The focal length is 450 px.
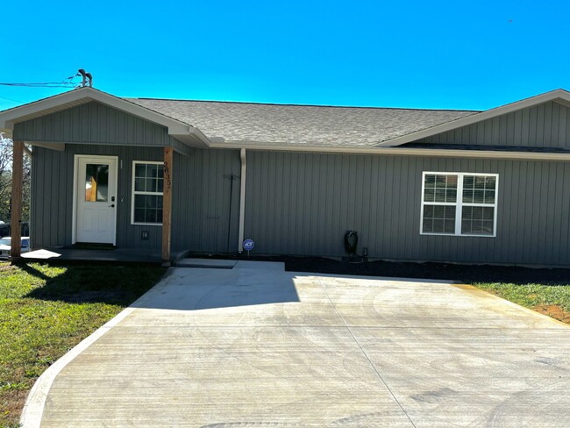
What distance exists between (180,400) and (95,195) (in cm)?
803

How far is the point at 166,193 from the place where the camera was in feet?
27.9

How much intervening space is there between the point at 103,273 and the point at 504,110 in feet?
29.4

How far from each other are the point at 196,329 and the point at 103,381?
61.5 inches

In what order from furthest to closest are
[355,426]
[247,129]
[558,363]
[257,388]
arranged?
[247,129], [558,363], [257,388], [355,426]

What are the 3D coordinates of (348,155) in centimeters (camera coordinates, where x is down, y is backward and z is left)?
(-134, -1036, -146)

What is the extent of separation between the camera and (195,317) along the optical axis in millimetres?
5758

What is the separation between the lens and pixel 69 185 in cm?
1024

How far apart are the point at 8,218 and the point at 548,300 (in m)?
35.4

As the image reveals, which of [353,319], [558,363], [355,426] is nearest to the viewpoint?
[355,426]

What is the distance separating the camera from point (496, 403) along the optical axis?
11.6 ft

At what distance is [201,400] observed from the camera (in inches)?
136

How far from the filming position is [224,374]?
3967 mm

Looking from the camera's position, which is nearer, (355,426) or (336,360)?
(355,426)

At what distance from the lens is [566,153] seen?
9906mm

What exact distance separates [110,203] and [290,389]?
26.3ft

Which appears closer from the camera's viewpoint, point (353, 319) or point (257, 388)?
point (257, 388)

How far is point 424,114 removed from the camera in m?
13.7

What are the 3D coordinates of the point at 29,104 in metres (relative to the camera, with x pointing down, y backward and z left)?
(-1.91, -7.87, 4.46)

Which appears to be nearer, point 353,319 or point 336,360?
point 336,360

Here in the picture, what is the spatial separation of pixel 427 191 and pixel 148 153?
6470mm

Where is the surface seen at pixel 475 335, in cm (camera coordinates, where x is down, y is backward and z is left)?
(143, -530, -224)

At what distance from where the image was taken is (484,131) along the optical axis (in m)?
10.3
